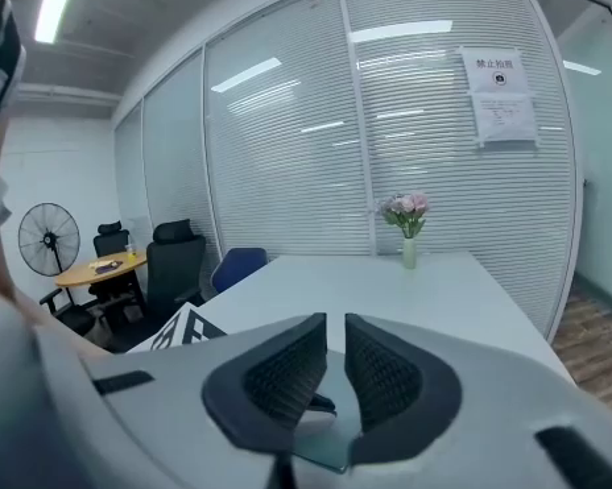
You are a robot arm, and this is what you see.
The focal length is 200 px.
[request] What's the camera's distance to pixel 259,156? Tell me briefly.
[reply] That's 111.4 cm.
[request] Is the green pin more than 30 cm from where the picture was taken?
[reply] I can't find the green pin in this picture.
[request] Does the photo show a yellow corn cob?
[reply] No
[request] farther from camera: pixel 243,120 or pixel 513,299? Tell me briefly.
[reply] Pixel 243,120, I'd say.
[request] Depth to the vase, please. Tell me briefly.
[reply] Maybe 72.2 cm.
